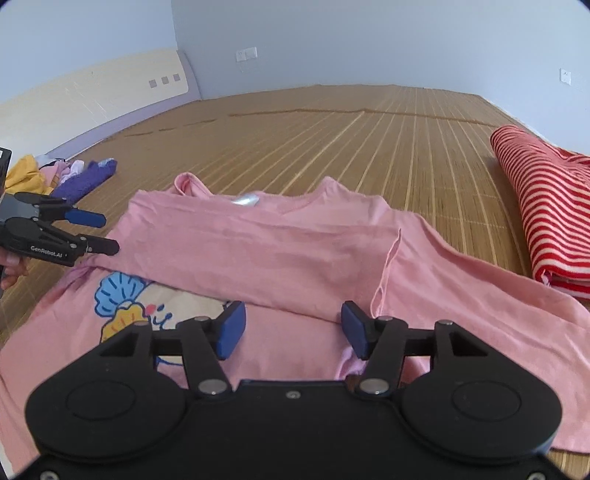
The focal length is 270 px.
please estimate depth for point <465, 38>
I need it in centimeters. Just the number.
97.2

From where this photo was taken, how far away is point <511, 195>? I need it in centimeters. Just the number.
23.8

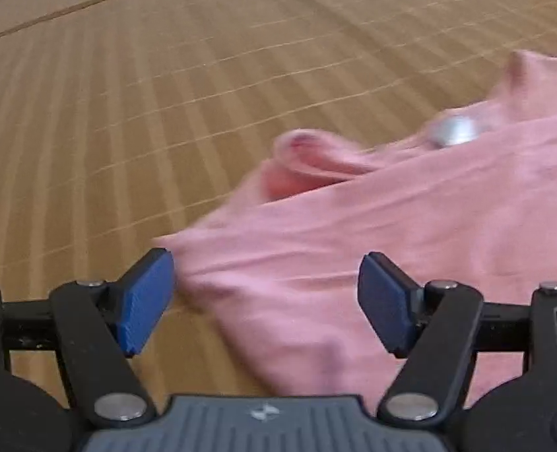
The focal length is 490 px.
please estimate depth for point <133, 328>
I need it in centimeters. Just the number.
10.6

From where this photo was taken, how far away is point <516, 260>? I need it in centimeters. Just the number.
19.8

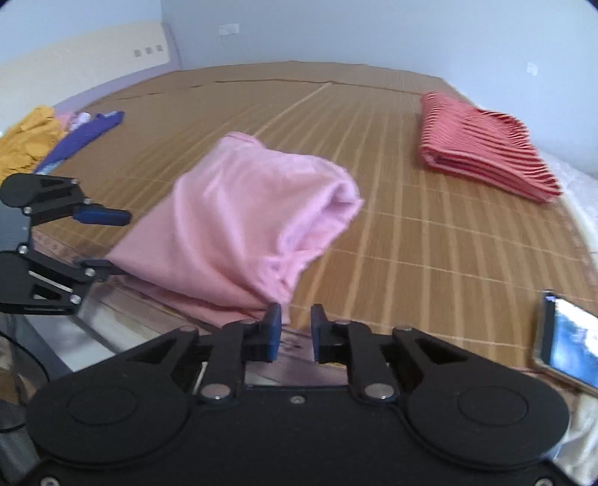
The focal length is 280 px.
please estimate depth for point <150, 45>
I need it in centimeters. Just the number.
140.7

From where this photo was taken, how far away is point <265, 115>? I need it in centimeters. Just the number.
48.0

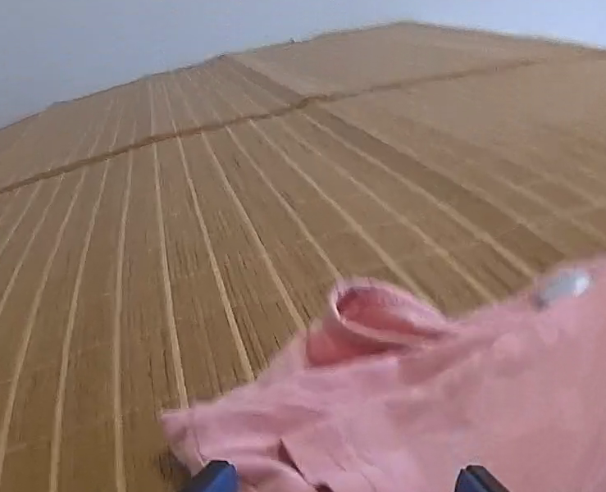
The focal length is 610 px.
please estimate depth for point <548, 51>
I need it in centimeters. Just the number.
85.5

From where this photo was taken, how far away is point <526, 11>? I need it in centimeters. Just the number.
180.4

